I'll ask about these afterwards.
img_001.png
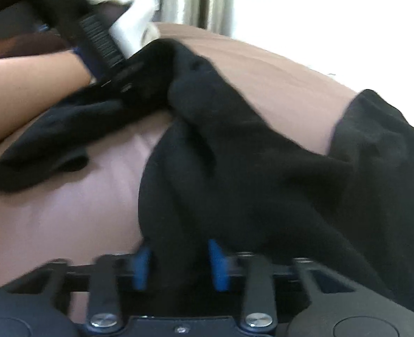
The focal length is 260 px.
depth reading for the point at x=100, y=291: 0.065 meters
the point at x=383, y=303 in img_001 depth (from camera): 0.056 meters
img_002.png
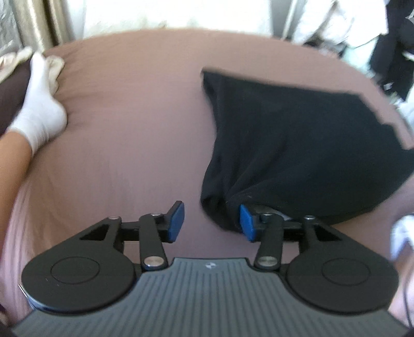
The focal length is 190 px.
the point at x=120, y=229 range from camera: 0.091 meters
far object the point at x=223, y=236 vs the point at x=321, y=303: The point at x=223, y=236
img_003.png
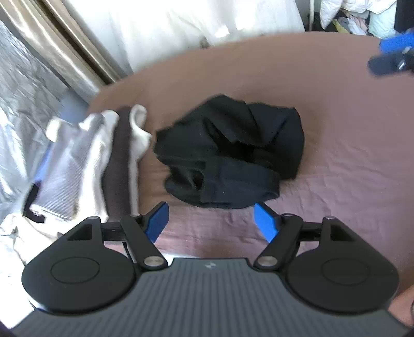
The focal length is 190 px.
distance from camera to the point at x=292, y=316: 0.038 meters
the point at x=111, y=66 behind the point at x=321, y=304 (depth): 0.613 meters
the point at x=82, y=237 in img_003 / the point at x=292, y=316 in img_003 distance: 0.096 meters
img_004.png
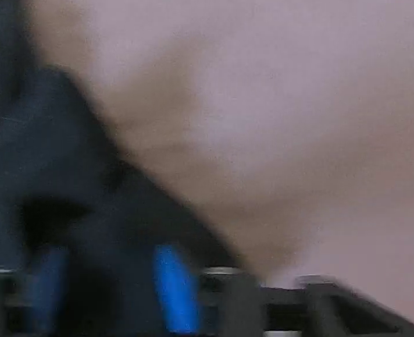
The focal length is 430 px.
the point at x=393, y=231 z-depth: 0.203 meters
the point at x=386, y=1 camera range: 0.263 meters
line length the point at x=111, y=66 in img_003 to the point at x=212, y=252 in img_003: 0.806 meters
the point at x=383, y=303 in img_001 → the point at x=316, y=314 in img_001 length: 0.024 meters
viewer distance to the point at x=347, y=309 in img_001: 0.057 meters
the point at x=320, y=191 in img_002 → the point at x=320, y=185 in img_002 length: 0.007 meters
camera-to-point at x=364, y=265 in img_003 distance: 0.050 meters
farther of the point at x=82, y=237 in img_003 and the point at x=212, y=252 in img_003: The point at x=212, y=252 in img_003
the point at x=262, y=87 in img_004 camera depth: 0.245 meters
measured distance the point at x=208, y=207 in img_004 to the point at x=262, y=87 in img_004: 0.077 meters
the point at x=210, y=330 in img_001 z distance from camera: 0.053 meters
